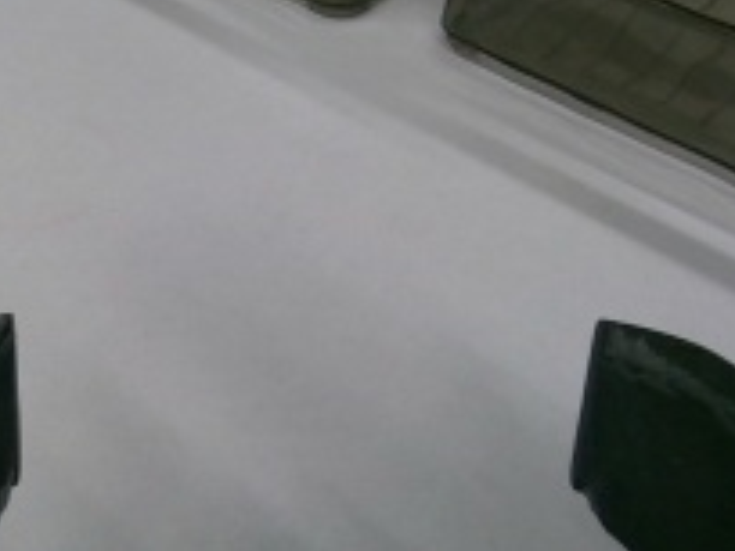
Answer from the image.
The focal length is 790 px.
> Looking at this photo, is the surface at (499, 45) farther from the camera than the surface at (127, 451)? Format: JSON
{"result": true}
> Looking at this photo, is the surface at (441, 509) farther from the camera than the surface at (113, 232)? Format: JSON
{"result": false}
> Looking at this photo, is the surface at (113, 502) farther from the camera than the surface at (729, 264)? Format: JSON
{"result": false}
> Estimate, in the real 3D scene, the distance from the surface at (441, 509) to the surface at (362, 361). In inches, please. Format: JSON
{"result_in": 1.3}
> What distance separates the surface at (362, 361) from the camera? In inches, please. Format: JSON
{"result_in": 6.0}
> Give an estimate of the distance between the surface at (729, 264) and the surface at (127, 451). In inches, please. Format: JSON
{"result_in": 5.1}
